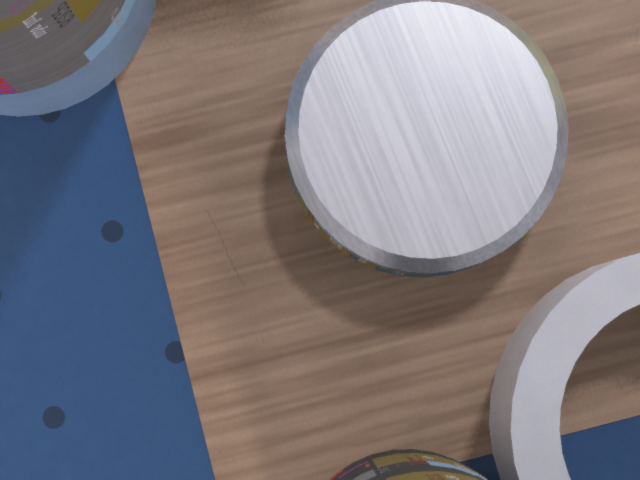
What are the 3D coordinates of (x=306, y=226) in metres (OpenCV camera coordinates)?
(-0.004, -0.004, 0.478)

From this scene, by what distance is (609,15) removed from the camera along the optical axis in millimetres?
484

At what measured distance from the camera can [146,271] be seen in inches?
18.77

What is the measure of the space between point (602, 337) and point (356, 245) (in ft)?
0.30

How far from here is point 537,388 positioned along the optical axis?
1.402 feet

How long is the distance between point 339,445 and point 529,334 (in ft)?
0.24

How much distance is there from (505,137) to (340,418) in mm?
103

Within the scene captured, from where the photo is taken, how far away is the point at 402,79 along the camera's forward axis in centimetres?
44.6

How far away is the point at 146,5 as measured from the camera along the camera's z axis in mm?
464

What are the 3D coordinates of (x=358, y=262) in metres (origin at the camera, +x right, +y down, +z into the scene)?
(0.012, 0.007, 0.477)

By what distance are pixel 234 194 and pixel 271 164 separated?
0.01 meters

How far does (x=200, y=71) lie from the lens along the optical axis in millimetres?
481

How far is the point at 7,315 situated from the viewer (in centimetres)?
47.5

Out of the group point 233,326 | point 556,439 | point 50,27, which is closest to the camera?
point 50,27

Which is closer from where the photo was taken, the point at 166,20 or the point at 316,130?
the point at 316,130

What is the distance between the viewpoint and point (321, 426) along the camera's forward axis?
1.552ft
